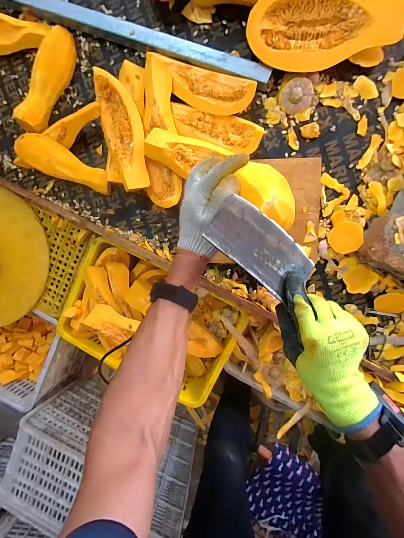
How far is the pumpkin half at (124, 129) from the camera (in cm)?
65.5
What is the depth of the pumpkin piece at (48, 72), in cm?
72.5
